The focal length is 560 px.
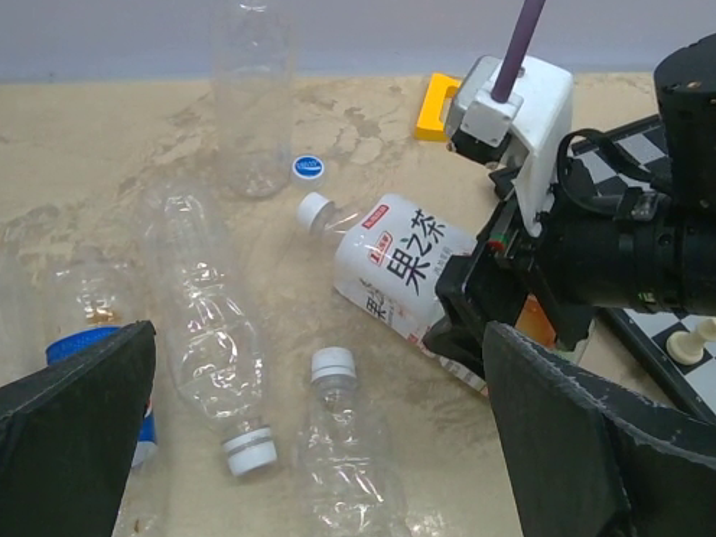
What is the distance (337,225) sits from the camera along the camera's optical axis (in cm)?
41.6

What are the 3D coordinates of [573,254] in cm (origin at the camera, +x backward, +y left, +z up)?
(-27.5, -10.5, 0.7)

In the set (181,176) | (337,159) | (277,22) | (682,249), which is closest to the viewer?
(682,249)

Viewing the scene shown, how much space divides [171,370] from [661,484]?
33.9 centimetres

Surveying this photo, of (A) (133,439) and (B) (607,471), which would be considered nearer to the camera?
(B) (607,471)

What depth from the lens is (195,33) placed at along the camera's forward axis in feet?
1.87

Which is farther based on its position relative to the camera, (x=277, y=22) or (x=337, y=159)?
(x=337, y=159)

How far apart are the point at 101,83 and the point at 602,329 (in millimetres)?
528

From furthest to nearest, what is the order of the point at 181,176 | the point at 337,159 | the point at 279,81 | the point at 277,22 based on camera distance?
the point at 337,159, the point at 181,176, the point at 279,81, the point at 277,22

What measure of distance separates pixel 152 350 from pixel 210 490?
9.73 inches

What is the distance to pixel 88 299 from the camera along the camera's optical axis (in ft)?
1.22

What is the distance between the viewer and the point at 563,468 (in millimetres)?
97

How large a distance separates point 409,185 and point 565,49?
316 mm

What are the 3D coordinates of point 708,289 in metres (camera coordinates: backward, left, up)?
(-0.241, -0.149, -0.009)

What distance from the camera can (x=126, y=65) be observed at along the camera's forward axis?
584mm

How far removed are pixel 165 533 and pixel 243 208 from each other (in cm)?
26.0

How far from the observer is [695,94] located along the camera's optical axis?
202mm

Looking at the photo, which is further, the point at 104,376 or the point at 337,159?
the point at 337,159

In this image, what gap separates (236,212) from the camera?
0.49 m

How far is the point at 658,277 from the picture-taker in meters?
0.25

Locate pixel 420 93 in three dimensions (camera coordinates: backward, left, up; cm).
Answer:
(-60.9, -6.8, 19.2)

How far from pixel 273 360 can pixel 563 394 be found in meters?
0.34

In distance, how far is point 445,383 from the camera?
0.42 metres
